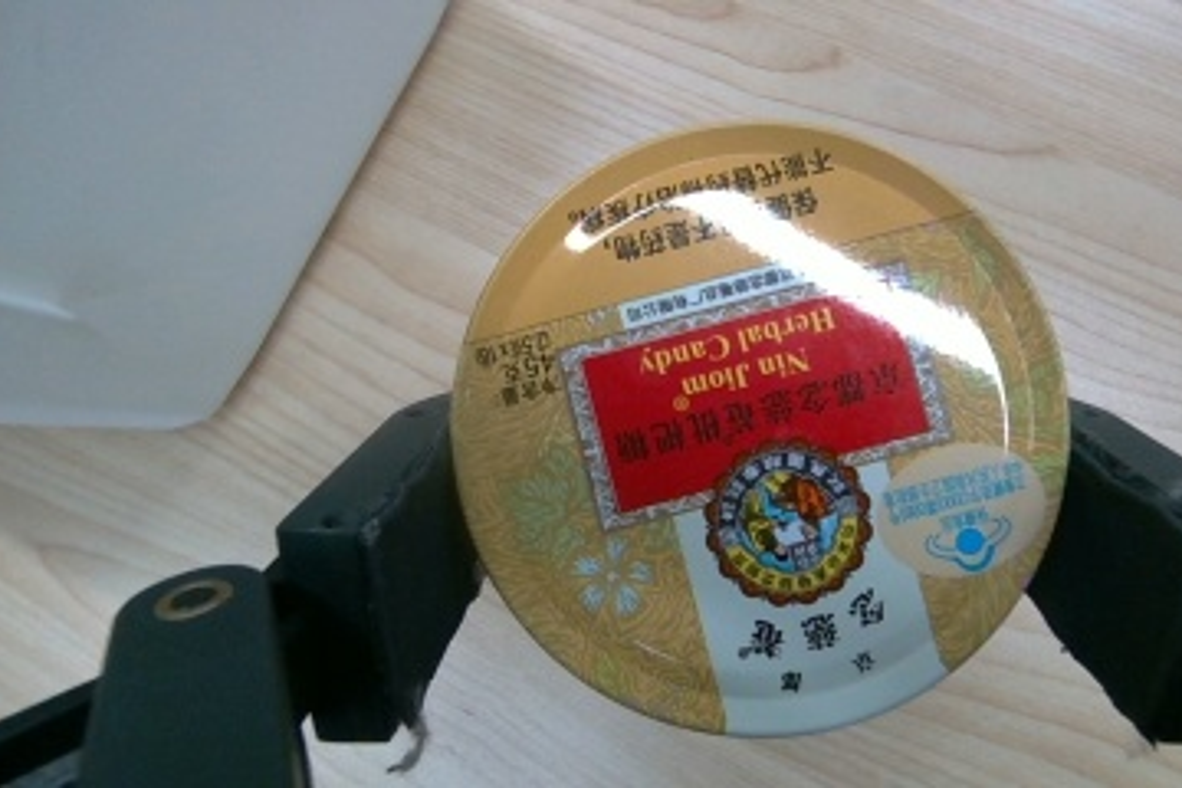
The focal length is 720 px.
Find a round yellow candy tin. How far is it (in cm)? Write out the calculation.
Position in the image: (760, 418)
Edge pixels: (454, 430), (1065, 430)
Size in the image = 1065 - 454 = 611 px
Actual size: about 6.4 cm
Depth = focal length * actual size / size in the image = 720 * 6.4 / 611 = 7.5 cm
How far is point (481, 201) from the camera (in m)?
0.200
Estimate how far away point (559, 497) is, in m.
0.073
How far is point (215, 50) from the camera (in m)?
0.137
